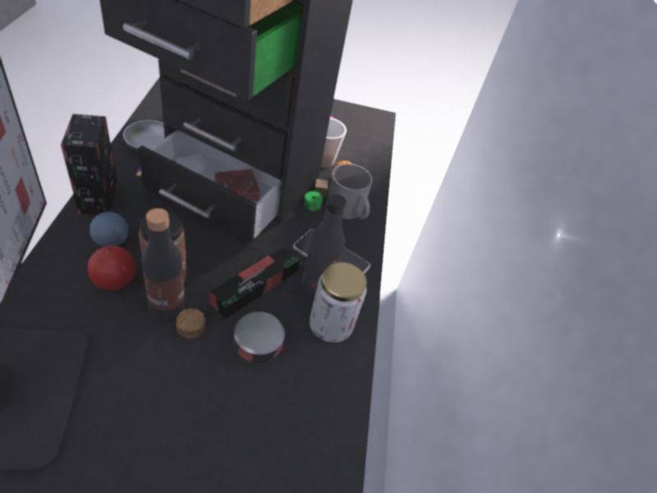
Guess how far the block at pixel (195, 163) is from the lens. Roughly 1116 mm
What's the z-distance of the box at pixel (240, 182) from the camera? Roughly 1105 mm
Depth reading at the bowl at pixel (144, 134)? Roughly 1216 mm
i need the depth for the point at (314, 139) Roughly 1046 mm
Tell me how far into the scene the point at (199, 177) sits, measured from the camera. Roughly 990 mm
